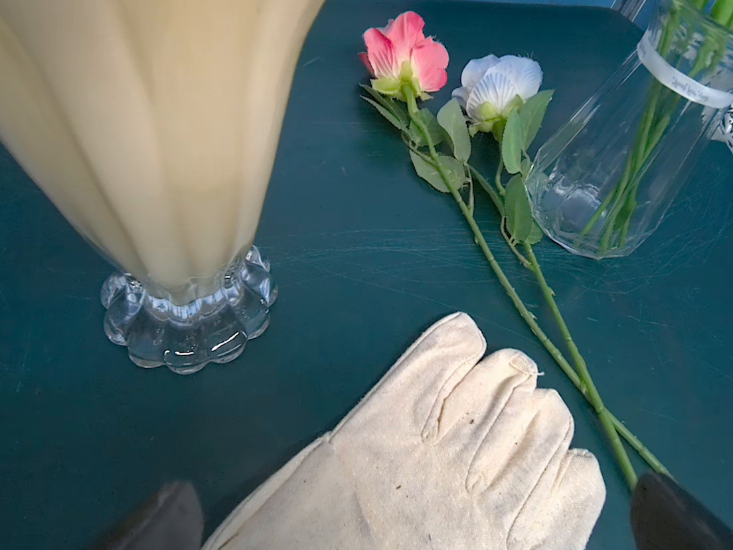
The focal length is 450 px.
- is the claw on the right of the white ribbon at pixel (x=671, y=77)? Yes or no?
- no
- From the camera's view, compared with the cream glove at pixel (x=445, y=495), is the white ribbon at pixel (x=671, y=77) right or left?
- right
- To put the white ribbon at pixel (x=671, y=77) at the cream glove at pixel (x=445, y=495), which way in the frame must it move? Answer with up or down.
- down
